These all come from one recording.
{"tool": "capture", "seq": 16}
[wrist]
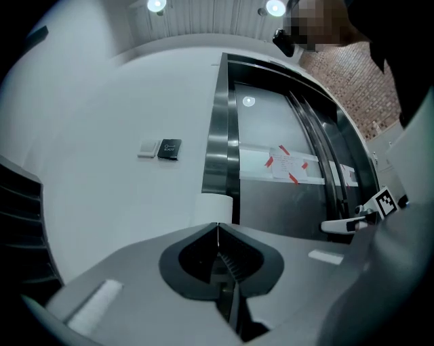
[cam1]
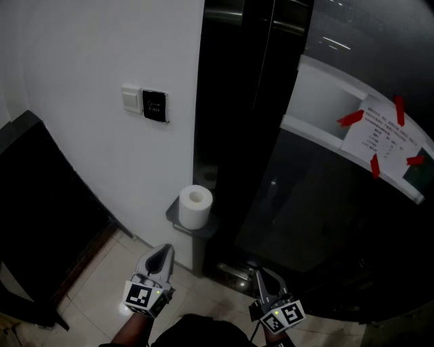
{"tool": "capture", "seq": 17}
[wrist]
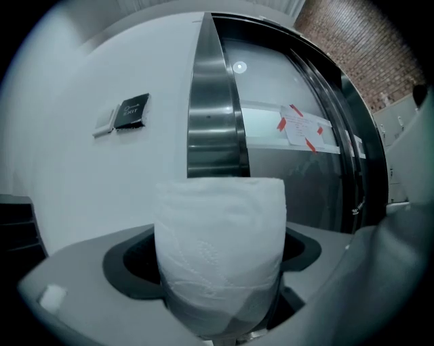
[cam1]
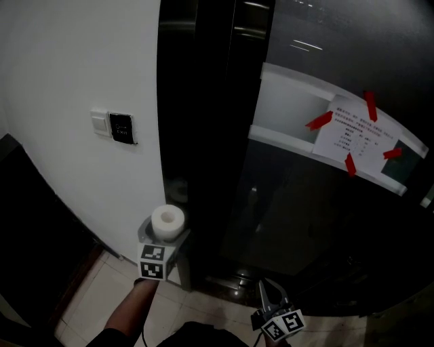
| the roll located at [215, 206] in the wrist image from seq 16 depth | 20.9 cm |
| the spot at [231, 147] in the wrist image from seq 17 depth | 14.2 cm |
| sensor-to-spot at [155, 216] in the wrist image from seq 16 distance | 30.4 cm |
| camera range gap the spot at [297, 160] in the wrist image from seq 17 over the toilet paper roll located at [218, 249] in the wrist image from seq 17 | 33.3 cm |
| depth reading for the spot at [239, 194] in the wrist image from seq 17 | 7.4 cm |
